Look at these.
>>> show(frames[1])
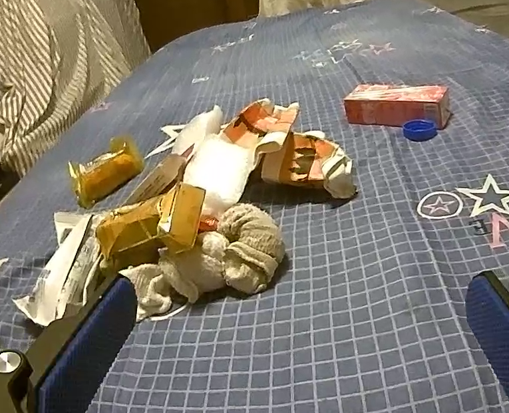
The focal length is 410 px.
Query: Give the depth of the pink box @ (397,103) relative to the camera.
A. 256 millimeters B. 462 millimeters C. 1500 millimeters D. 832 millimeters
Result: B
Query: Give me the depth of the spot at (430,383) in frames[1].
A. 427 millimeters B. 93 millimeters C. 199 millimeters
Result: C
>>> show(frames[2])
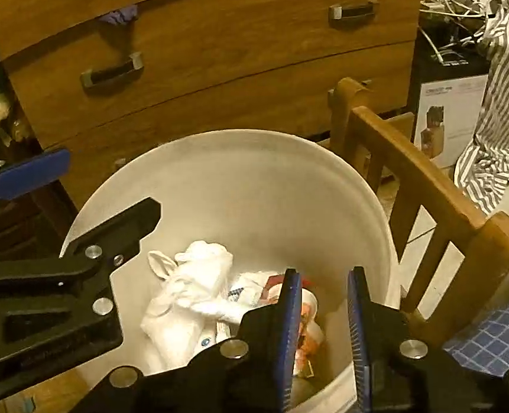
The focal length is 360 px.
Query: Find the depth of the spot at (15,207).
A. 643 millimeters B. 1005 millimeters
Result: A
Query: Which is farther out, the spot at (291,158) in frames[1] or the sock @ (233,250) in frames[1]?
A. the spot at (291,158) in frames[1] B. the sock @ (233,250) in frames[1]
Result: A
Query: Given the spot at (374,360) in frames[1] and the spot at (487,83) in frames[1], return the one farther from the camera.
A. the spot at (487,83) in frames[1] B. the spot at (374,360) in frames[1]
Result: A
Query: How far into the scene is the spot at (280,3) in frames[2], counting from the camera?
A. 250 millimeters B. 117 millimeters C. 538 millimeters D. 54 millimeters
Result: C
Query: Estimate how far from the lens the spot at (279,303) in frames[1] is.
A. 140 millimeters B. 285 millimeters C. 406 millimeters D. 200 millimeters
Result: B
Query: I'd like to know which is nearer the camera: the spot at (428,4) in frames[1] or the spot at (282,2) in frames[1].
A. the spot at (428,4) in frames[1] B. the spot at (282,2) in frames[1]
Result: A
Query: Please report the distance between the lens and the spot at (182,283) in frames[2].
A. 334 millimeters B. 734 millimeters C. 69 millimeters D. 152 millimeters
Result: A
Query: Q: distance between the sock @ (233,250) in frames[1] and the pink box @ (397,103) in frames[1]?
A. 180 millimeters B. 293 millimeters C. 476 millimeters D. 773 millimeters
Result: B
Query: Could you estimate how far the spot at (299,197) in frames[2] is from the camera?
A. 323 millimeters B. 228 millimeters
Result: A
